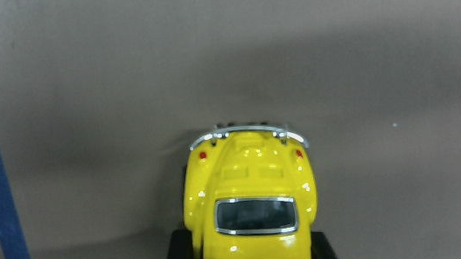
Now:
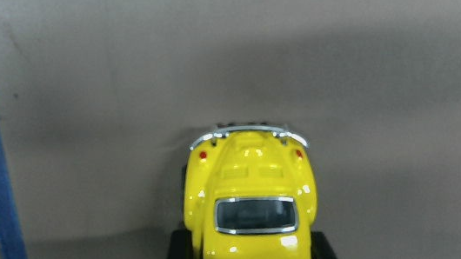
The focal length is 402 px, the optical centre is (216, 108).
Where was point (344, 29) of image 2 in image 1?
out of view
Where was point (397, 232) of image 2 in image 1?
[393, 85]
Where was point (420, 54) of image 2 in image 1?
out of view
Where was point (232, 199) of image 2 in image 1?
moved
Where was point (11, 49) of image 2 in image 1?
out of view
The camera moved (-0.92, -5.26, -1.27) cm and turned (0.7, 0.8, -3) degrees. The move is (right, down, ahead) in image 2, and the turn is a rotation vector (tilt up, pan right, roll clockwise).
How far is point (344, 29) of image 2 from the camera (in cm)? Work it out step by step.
Match in image 1: out of view, so can't triangulate
Depth: about 14.1 cm
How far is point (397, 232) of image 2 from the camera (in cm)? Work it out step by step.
Match in image 1: (393, 85)
Lens distortion: small
Corrected for the turn = (393, 85) rotated by (-0.7, -0.8, 3) degrees = (387, 99)
Disparity in y = 99 - 232 = -133 px
Pixels from centre = 99 - 108 = -9 px
Depth = (focal length * move down - pixels from centre * move ahead) / disparity = (402 * (-5.26) - (-9) * (-1.27)) / (-133) = (-2114.52 - 11.43) / (-133) = -2125.95 / (-133) = 16.0 cm
